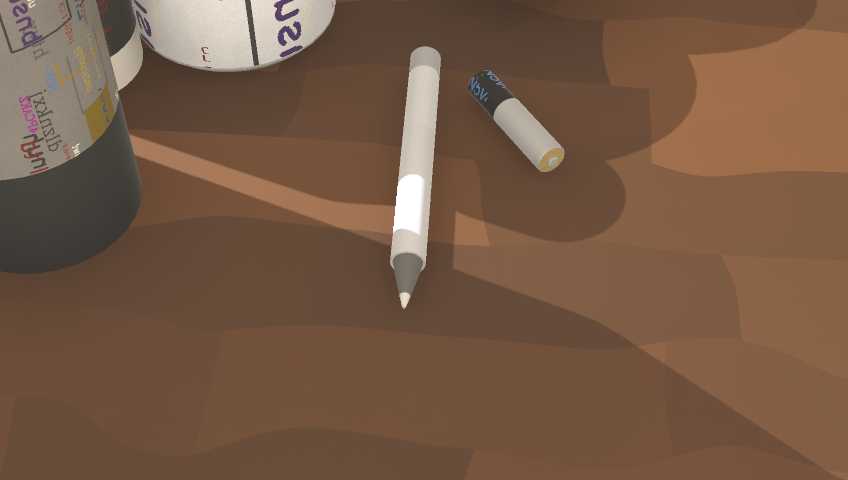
Operator: i need the depth for the battery near (516, 121)
No need to be exact. Write numbers in words.
Robot: thirty-nine centimetres
Operator: Would you say the pen near (415, 171) sits under 60 centimetres away from the camera? Answer yes or no.
Robot: yes
Operator: I want to know how far pixel (272, 269) is from the camera. No need to be exact. Write numbers in words.
Robot: thirty-six centimetres
Operator: What distance separates the pen near (415, 171) from pixel (119, 37)? No need to be exact. Write numbers in words.
Robot: eleven centimetres
Operator: Of pixel (446, 444) and pixel (293, 12), which lies nearer to the camera?
Robot: pixel (446, 444)
Operator: Estimate depth: pixel (119, 37). No need to be exact. Write numbers in words.
Robot: forty centimetres
Operator: am i right that pixel (293, 52) is further from camera than pixel (11, 100)
Answer yes or no.
Robot: yes
